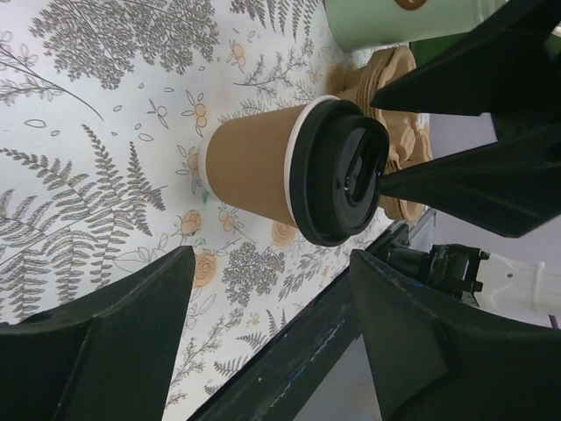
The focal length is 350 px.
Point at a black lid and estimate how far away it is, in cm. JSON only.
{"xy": [339, 157], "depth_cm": 17.8}
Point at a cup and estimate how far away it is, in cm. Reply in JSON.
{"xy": [302, 167], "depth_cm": 17.6}
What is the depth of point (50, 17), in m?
0.17
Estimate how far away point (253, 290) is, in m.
0.32
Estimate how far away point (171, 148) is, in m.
0.23
